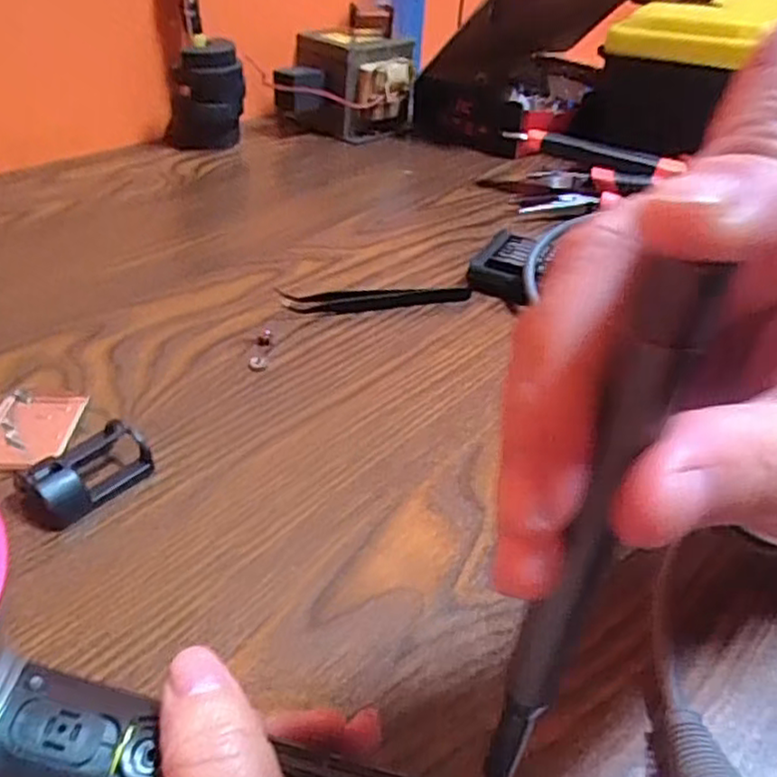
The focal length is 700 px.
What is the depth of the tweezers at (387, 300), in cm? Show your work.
Edges: (283, 303), (468, 299)
Real span across the line of sight ≈ 10.9 cm
Apparent span = √((468 - 283)² + (303 - 299)²) = 185 px
Depth = focal length × real span / apparent span = 700 × 10.9 / 185 = 41.2 cm
